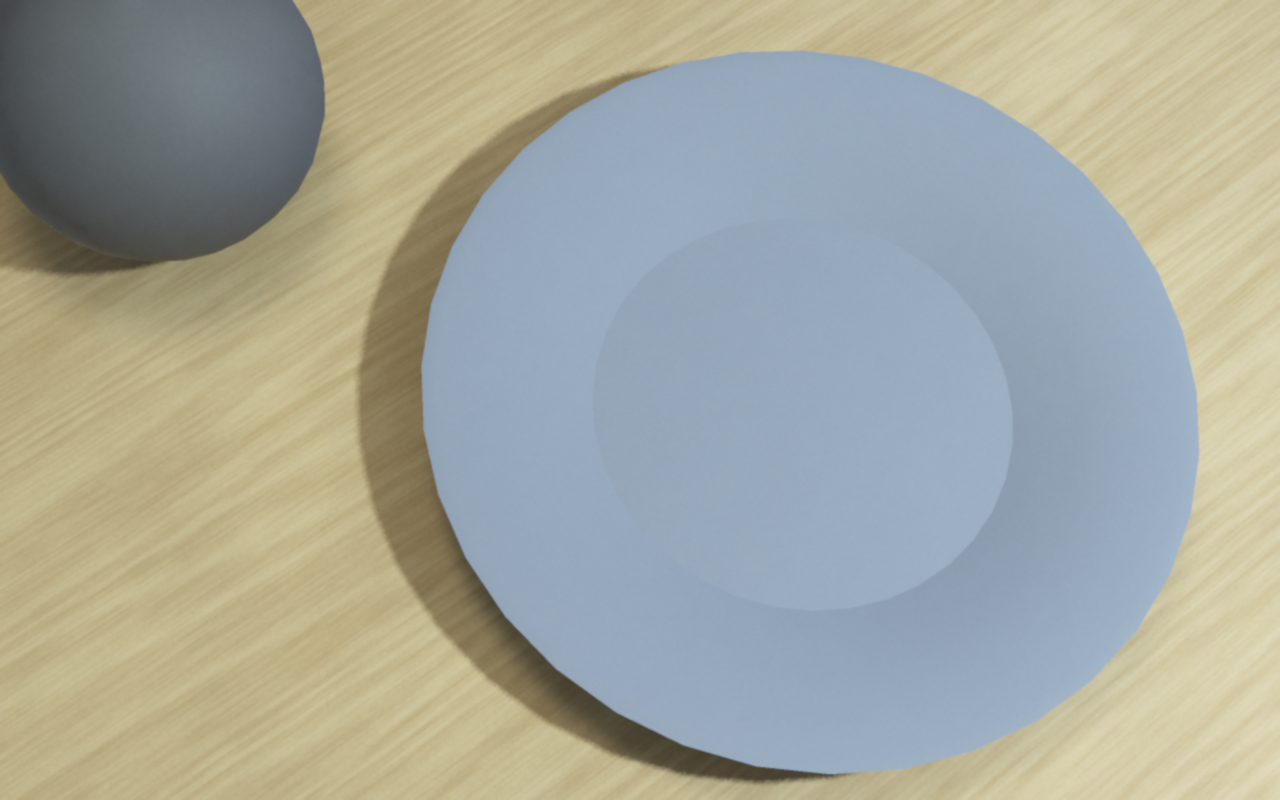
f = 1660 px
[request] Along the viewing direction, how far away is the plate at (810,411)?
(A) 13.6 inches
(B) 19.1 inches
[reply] A
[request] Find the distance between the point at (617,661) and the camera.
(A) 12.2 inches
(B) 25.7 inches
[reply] A
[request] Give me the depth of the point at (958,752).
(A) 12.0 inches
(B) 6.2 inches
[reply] A
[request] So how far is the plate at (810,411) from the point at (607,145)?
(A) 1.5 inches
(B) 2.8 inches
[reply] B
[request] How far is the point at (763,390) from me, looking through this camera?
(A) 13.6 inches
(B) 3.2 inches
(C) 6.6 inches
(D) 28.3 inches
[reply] A
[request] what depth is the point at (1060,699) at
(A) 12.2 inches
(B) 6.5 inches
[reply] A
